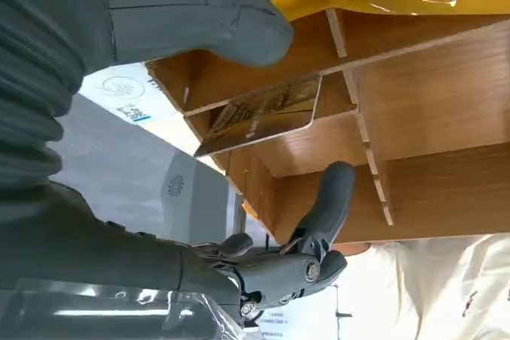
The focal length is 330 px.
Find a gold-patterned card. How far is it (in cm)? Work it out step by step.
Location: (263, 114)
Edges: (207, 131), (317, 96)
Size in the image = √((317 − 207)² + (131 − 96)²) = 115 px
Actual size ≈ 5.5 cm
Depth = focal length × actual size ÷ size in the image = 330 × 5.5 ÷ 115 = 15.8 cm
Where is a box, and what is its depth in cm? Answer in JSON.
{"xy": [453, 98], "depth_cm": 20.1}
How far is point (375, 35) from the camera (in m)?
0.147
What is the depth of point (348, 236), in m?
0.247
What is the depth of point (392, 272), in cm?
60.0
